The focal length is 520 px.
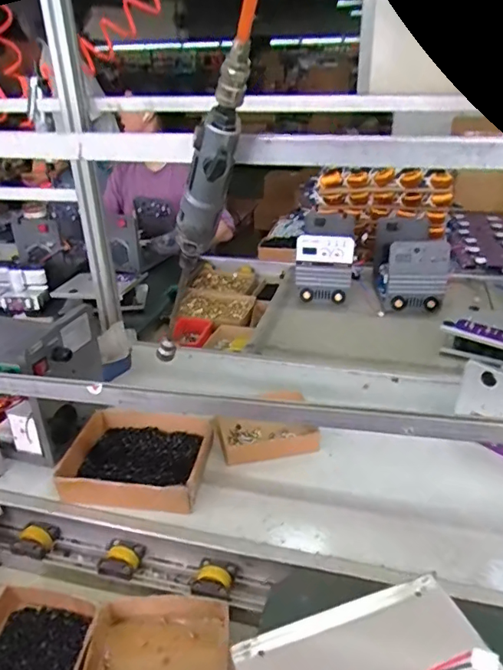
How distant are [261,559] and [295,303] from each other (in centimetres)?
84.8

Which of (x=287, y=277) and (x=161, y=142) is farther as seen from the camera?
(x=287, y=277)

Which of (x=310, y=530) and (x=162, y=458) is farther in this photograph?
(x=162, y=458)

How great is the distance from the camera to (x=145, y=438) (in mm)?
948

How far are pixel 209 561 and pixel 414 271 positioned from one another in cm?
94.5

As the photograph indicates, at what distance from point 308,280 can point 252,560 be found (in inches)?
34.34

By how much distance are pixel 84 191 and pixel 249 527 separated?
754mm

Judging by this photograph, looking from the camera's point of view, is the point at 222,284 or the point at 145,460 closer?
the point at 145,460

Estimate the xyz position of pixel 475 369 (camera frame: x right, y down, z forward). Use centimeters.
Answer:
(38.8, 6.1, 89.6)

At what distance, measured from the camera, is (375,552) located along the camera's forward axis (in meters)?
0.744

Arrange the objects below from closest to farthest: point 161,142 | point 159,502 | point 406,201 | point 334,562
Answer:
point 161,142 < point 334,562 < point 159,502 < point 406,201

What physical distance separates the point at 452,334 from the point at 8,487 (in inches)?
39.51

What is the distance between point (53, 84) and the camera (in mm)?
1050

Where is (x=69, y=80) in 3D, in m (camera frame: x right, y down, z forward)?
(-0.362, -0.505, 1.026)

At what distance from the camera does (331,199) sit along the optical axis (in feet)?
5.602

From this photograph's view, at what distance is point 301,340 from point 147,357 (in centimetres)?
38.8

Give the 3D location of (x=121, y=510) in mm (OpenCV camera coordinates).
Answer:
(-208, 280, 825)

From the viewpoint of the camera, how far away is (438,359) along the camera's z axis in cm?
125.4

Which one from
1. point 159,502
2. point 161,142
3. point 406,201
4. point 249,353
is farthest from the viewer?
point 406,201

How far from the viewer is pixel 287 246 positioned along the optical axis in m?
1.858

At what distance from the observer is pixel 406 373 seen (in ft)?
3.811

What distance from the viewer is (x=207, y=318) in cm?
150.5

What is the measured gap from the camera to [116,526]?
0.813m
